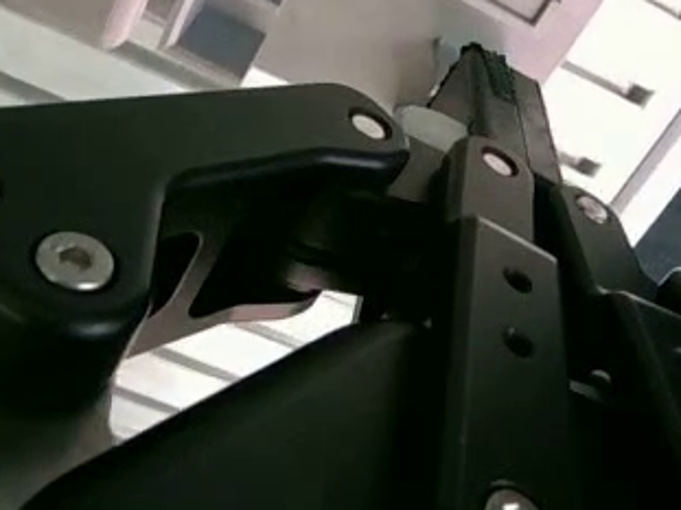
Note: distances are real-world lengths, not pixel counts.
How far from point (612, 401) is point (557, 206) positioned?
3.7 centimetres

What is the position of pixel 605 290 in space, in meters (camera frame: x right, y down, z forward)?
(0.034, 0.004, 0.109)

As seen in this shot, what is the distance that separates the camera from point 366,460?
7.7 centimetres

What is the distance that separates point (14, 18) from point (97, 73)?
1.53 inches

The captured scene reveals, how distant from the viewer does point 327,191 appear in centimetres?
11.1

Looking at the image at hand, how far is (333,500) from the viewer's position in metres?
0.072

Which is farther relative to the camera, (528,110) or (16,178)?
(528,110)

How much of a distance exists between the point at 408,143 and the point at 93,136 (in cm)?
4.4

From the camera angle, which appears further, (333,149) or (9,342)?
(333,149)

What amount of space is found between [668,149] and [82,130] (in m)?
0.312

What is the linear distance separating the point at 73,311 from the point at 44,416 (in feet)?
0.037

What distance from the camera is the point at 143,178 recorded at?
91mm

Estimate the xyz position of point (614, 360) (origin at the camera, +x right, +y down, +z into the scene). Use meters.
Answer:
(0.032, 0.012, 0.100)

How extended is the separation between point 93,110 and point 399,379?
4.5cm

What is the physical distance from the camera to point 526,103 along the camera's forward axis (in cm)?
15.3

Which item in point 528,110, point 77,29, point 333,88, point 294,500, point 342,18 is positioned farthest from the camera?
point 342,18

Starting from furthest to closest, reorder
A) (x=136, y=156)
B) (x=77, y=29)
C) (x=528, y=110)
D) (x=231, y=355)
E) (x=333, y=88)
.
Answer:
1. (x=231, y=355)
2. (x=77, y=29)
3. (x=528, y=110)
4. (x=333, y=88)
5. (x=136, y=156)

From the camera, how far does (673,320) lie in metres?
0.101

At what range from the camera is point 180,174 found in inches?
3.71

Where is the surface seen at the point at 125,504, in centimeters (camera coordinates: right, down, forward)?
(-1.5, 1.7, 6.5)

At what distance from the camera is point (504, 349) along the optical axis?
8.5 centimetres

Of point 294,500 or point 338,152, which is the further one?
point 338,152

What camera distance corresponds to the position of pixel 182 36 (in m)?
0.314
